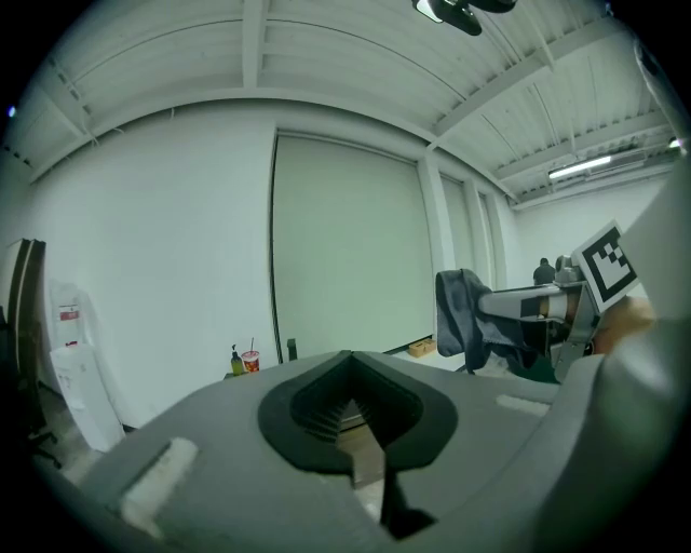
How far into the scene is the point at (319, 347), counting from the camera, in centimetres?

117.5 centimetres

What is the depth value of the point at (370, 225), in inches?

53.7 inches

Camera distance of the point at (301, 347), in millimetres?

1129 millimetres

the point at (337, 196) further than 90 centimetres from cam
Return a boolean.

true

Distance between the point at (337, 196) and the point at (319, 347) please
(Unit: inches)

48.0 inches

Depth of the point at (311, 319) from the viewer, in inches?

45.8 inches

